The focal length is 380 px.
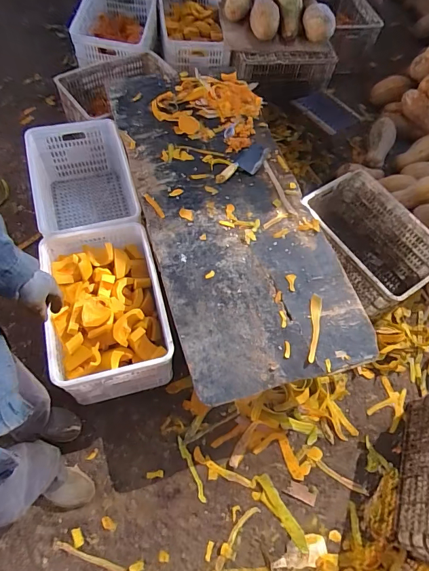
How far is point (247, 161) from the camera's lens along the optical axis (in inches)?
57.28

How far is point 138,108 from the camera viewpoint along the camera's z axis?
149.8 cm

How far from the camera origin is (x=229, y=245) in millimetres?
1301

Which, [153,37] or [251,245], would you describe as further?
[153,37]

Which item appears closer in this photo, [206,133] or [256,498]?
[256,498]

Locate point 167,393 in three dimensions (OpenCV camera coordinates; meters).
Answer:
(-0.168, 0.385, 1.351)

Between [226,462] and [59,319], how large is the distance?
28.32 inches

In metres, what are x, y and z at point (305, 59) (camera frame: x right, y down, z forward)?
(0.431, -1.069, 1.794)

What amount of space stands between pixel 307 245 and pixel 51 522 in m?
1.207

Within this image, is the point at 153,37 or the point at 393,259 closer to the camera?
the point at 393,259

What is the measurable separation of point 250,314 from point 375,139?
1285 mm

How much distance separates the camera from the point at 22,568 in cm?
110.9

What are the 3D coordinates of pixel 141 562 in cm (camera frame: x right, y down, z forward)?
(-21.9, 83.4, 114.2)

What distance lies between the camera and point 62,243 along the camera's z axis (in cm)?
129.9

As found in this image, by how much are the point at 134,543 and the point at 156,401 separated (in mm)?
421

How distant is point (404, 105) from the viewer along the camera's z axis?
196.1 centimetres

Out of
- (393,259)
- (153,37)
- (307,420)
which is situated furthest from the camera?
(153,37)

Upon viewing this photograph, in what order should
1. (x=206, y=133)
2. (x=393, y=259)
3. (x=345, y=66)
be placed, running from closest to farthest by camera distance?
(x=206, y=133) < (x=393, y=259) < (x=345, y=66)

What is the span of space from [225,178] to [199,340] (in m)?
0.631

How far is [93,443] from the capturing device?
1.266m

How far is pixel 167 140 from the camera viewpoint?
1.472m

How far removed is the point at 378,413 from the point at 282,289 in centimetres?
61.7

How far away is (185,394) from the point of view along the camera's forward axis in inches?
53.45
